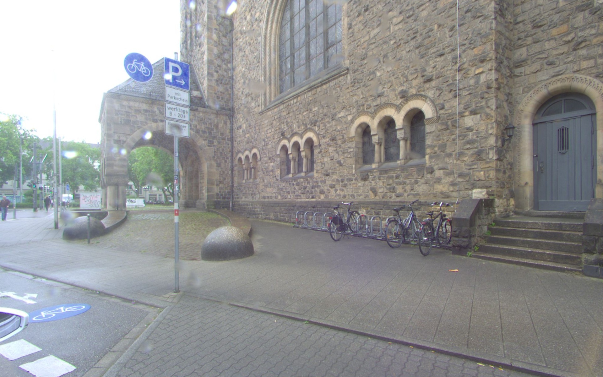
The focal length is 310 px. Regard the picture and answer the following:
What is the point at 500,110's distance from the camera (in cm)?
747

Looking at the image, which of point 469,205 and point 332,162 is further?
point 332,162

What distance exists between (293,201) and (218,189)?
24.7ft

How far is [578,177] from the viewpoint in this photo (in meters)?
7.13

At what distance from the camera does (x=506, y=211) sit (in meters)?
7.65

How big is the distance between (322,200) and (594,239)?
8.54 metres

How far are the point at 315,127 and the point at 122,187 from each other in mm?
11380

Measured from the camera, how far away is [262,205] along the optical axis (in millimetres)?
16852

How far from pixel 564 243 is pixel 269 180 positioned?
12.6 metres

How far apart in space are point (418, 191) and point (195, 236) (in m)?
7.53

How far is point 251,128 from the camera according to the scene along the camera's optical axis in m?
18.3

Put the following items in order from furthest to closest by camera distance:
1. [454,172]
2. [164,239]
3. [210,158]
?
[210,158], [164,239], [454,172]

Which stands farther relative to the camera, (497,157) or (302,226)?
(302,226)

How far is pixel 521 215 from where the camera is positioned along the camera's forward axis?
7.84 meters

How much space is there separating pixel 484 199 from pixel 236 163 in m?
15.4

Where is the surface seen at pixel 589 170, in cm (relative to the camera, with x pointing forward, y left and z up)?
(700, -651, 51)

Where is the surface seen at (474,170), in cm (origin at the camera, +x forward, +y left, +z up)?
(780, -435, 57)

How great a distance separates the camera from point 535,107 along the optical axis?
302 inches

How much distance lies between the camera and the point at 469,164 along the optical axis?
7.88 metres

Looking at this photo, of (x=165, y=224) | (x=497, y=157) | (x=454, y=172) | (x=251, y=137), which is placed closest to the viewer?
(x=497, y=157)

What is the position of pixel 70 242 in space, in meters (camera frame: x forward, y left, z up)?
(10.31, 7.75, -1.54)

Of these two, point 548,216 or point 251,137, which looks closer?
point 548,216

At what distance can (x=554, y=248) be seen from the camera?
5873 millimetres
